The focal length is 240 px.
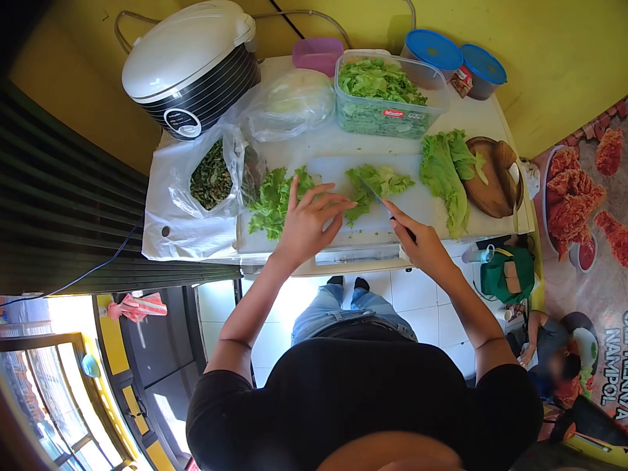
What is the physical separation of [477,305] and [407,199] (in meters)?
0.231

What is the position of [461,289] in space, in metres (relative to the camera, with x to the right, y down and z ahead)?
(0.229, 0.086, 0.322)

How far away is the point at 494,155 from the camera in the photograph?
40.6 centimetres

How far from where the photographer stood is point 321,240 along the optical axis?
14.48 inches

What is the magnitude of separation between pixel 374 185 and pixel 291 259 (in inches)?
7.89

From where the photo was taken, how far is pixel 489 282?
1158 mm

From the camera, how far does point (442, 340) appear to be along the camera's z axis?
1219 mm

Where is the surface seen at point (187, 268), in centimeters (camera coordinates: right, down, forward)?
(-46.0, 11.8, 78.2)

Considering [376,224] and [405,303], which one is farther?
[405,303]

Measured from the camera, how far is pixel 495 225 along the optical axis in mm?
414

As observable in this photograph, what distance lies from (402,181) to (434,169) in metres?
0.080

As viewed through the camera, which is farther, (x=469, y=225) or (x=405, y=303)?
(x=405, y=303)

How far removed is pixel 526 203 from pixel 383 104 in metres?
0.434

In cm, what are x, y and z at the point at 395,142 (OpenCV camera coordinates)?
(16.4, -19.1, 44.8)

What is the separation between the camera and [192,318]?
1213mm

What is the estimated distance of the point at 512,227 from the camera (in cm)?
40.6

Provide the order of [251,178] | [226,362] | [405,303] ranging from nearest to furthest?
[226,362] < [251,178] < [405,303]

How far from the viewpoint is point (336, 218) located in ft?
1.256

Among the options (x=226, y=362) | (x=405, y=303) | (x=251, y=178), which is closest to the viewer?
(x=226, y=362)

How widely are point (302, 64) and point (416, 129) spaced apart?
328mm

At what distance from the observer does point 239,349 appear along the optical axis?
346 mm

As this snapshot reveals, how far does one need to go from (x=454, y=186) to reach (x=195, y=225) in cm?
52.0
